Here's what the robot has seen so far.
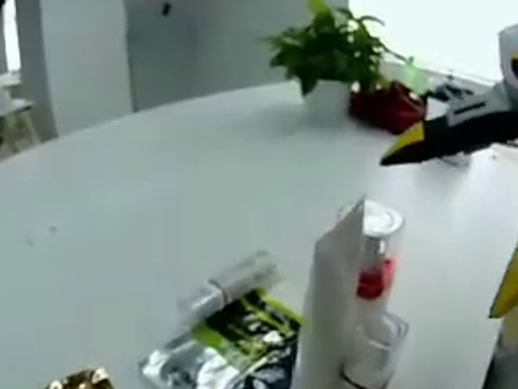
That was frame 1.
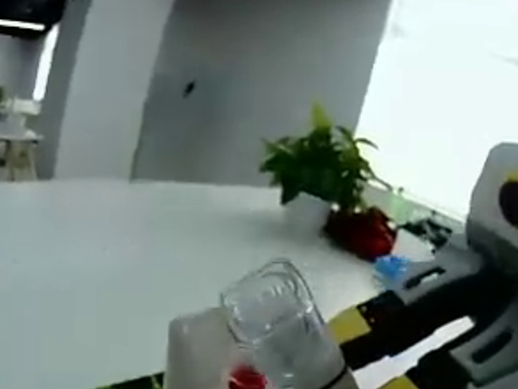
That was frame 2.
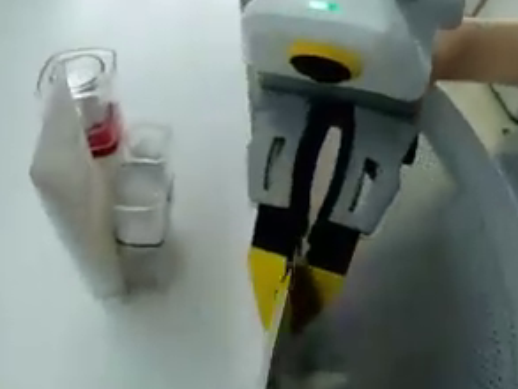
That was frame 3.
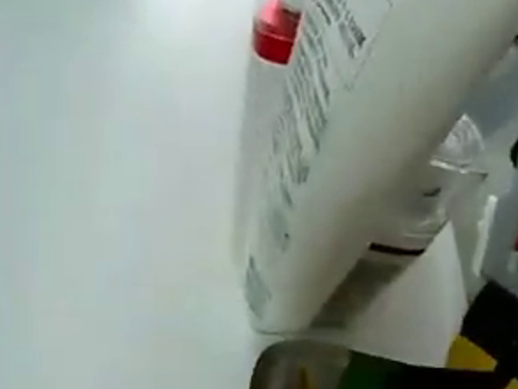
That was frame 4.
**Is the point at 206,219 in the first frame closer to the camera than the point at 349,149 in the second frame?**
Yes.

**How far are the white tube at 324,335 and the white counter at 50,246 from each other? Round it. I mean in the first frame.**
About 18 inches.

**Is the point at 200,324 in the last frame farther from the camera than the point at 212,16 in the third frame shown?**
No.

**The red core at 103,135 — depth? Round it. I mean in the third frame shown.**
About 7 inches.

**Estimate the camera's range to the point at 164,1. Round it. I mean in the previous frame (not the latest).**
About 20 inches.

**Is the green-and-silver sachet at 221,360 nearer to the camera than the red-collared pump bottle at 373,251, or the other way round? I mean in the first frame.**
The red-collared pump bottle.

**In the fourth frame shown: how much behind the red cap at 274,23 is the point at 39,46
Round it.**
About 8 inches.

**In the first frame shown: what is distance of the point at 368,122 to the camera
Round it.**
About 43 inches.

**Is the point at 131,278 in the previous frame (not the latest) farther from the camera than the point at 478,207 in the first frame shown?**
No.

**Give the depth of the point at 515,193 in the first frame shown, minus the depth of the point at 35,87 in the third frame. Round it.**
13 inches.

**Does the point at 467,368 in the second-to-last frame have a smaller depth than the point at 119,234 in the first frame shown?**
Yes.

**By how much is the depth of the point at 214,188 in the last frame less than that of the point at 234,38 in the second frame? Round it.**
111 inches.

